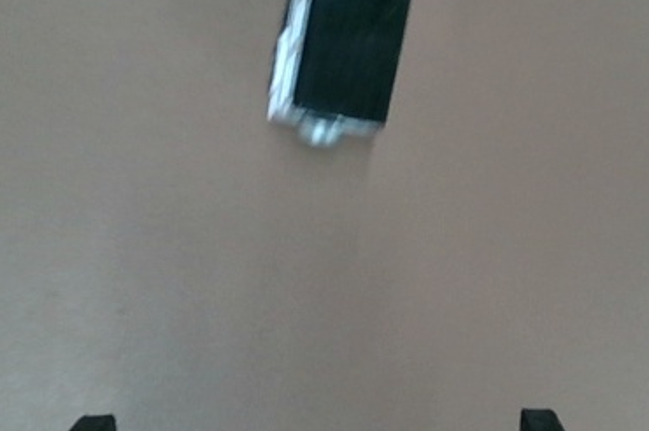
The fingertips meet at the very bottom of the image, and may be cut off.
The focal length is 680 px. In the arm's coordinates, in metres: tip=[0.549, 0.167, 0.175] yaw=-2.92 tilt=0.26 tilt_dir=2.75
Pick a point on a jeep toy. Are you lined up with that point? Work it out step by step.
Jeep toy: pixel (351, 7)
Spot straight below the gripper: (265, 211)
Gap right in the picture ≈ 0.042 m
Gap up in the picture ≈ 0.098 m
Picture right, in the arm's axes = (cos(yaw), sin(yaw)) = (cos(-2.92), sin(-2.92)) = (-0.976, -0.220)
Picture up, in the arm's axes = (-sin(yaw), cos(yaw)) = (0.220, -0.976)
Move = gap right * picture right + gap up * picture up = 0.042 * (-0.976, -0.220) + 0.098 * (0.220, -0.976) = (-0.019, -0.105) m
Goal = tip + move = (0.549, 0.167) + (-0.019, -0.105) = (0.530, 0.062) m
Length of the move = sqrt((-0.019)^2 + (-0.105)^2) = 0.107 m
Lined up (within 0.02 m)? 0.107 >= 0.02, so no
